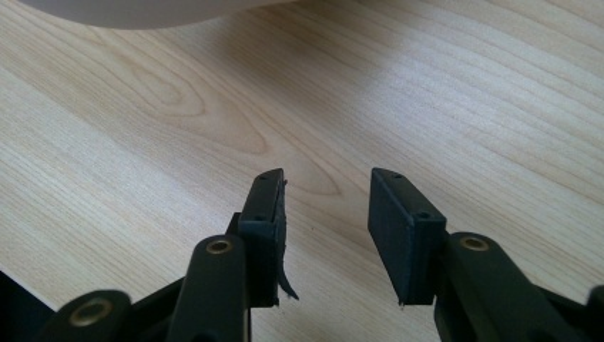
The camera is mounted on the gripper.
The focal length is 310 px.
[request] Please identify which of the point at (86, 19) and the point at (218, 46) is nearest the camera.
A: the point at (86, 19)
B: the point at (218, 46)
[reply] A
[request] What is the true 3D distance from the point at (86, 19) to the point at (408, 234)?
A: 18.8 centimeters
B: 2.0 centimeters
C: 8.9 centimeters
D: 4.2 centimeters
[reply] C
[request] How far is the point at (126, 70) away from the point at (218, 46)?
A: 4.9 centimeters
B: 2.9 centimeters
[reply] A
[request] Along the viewing direction, how far away is the point at (503, 52)?
A: 62.4 centimeters
B: 14.5 centimeters
C: 38.4 centimeters
D: 23.6 centimeters
[reply] B
[request] With the point at (426, 251) as zero, what's the depth of the point at (126, 70)?
A: 8.3 centimeters
B: 4.4 centimeters
[reply] A
